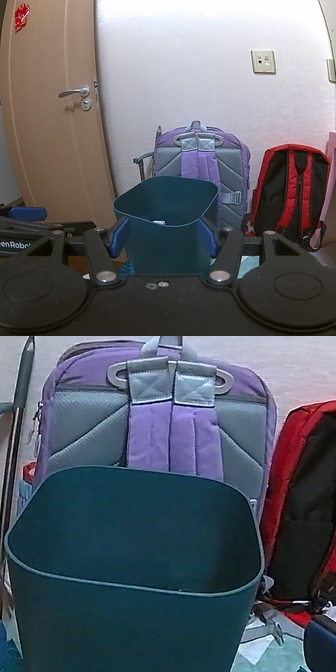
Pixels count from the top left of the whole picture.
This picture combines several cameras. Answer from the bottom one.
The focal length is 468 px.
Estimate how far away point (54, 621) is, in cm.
36.5
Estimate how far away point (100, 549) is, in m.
0.58
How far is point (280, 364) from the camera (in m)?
0.71
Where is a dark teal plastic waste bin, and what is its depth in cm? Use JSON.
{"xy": [133, 610], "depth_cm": 34.8}
